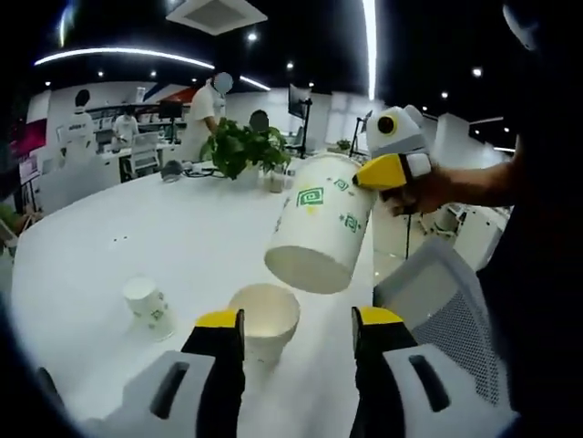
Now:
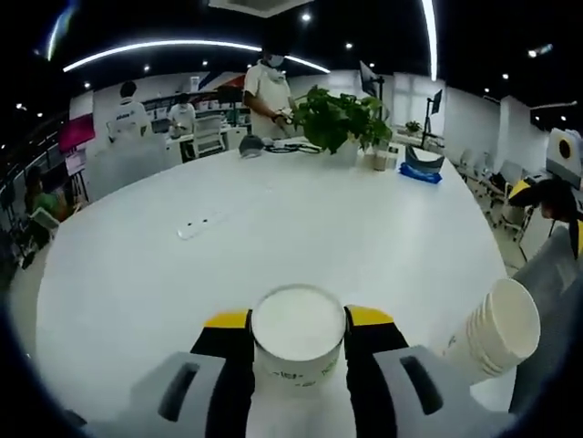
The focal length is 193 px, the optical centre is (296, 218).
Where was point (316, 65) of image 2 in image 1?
[258, 82]
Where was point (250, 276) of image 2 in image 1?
[145, 274]
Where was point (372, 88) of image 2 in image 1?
[300, 109]
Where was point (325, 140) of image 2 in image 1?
[227, 168]
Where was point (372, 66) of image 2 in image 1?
[311, 85]
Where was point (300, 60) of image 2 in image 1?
[243, 77]
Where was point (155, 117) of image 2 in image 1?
[100, 127]
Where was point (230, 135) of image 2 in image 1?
[165, 152]
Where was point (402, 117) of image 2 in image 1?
[335, 135]
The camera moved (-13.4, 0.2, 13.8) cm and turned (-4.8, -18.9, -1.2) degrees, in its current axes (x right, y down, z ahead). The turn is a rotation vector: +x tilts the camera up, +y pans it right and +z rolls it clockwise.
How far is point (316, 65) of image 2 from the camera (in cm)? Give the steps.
In image 1: (258, 82)
Lens distortion: too large to triangulate
Depth by eye ≈ 435.7 cm
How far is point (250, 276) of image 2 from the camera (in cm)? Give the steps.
In image 1: (145, 274)
Lens distortion: too large to triangulate
Depth by eye ≈ 24.3 cm
